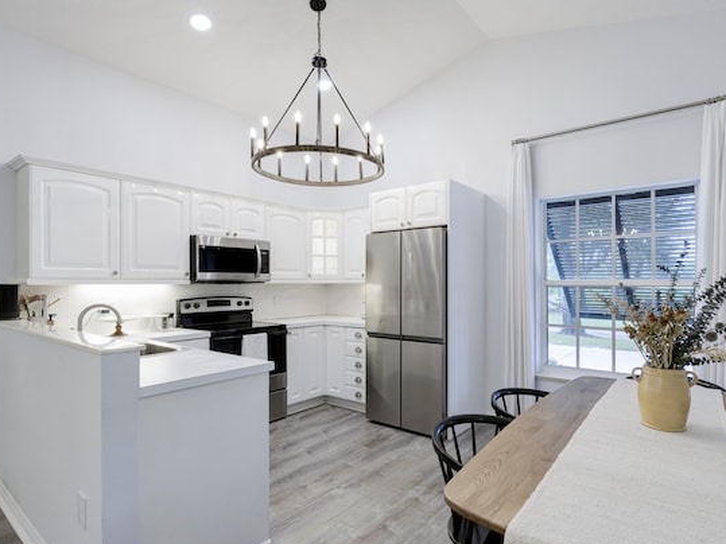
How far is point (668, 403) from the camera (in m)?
1.44
